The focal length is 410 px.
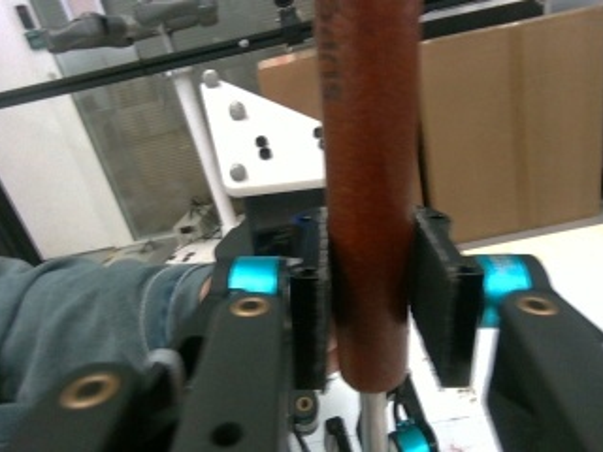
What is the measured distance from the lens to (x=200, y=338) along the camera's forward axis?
7.2cm

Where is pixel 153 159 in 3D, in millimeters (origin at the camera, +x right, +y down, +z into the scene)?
(-944, -430, 2685)

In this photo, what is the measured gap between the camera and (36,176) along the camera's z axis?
108.41 inches

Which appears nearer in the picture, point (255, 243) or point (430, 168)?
point (255, 243)

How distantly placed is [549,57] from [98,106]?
2.44m

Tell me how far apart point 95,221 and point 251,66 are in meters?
1.49

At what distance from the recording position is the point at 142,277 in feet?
1.13

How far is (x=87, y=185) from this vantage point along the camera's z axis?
2774 mm

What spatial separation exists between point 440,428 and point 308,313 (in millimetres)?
296

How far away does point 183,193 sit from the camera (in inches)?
108.69

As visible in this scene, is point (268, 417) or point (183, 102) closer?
point (268, 417)

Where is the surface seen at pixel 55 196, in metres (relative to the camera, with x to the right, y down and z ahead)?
(-1.625, -0.194, 2.807)

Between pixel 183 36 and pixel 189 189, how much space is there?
924mm

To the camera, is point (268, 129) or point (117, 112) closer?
point (268, 129)

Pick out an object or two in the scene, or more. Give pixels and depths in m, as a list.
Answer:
- handle (370, 189): 0.082 m

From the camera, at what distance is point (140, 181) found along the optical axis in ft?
9.00

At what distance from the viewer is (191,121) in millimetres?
2052

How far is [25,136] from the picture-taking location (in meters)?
2.66
